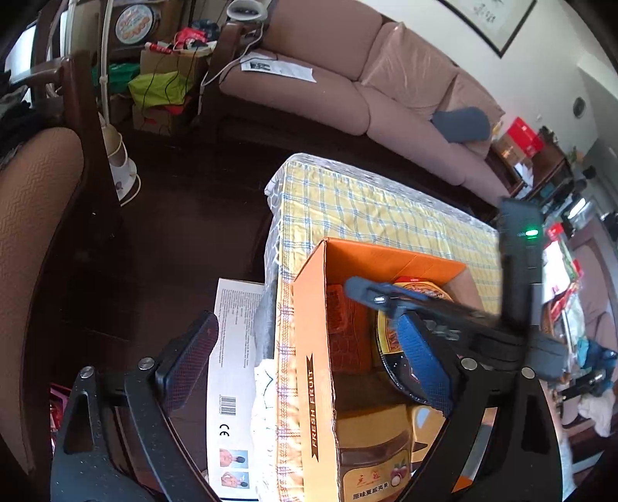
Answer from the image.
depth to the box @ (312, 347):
18.9 cm.
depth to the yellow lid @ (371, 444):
14.7 cm.
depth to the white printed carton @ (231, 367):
30.6 cm.
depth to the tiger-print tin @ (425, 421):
17.7 cm.
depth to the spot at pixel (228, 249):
73.0 cm.
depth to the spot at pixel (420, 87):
105.5 cm.
